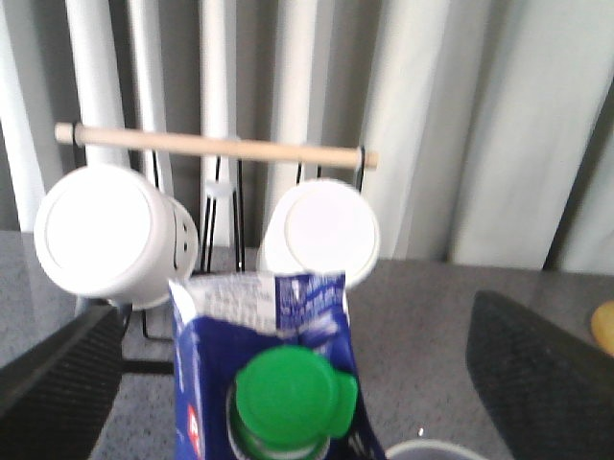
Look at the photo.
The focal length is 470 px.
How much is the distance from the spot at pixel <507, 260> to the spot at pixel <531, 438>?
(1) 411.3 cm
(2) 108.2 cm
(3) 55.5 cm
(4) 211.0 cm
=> 3
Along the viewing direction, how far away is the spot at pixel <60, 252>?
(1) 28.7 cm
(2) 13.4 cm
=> 1
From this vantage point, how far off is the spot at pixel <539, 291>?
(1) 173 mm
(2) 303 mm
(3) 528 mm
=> 3
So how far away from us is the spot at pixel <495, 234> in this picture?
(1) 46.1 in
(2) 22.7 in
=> 2
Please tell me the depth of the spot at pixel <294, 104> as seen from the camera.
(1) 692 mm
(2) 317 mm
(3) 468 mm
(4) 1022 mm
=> 3
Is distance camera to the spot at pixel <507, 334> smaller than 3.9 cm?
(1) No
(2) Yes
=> 1
